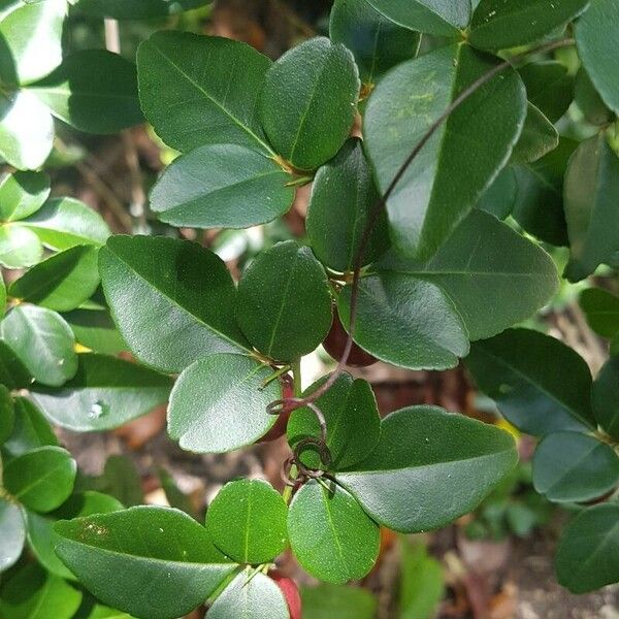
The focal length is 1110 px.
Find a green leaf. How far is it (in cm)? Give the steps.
Pixel: (443, 154)
Opposite edges: (403, 251), (469, 49)
Size in pixels = sqrt((469 - 403)^2 + (251 - 49)^2) = 213 px
Real size ≈ 3.6 cm
Distance from the camera = focal length * real size / size in pixels = 1110 * 3.6 / 213 = 18.8 cm
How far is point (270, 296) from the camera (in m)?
0.213
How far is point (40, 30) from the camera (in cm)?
24.4
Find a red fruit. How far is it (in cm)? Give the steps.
Pixel: (339, 345)
Opposite edges: (329, 331), (366, 365)
Size in pixels = sqrt((366 - 329)^2 + (365 - 331)^2) = 50 px
Real size ≈ 1.0 cm
Distance from the camera = focal length * real size / size in pixels = 1110 * 1.0 / 50 = 22.2 cm
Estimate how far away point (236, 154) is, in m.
0.217
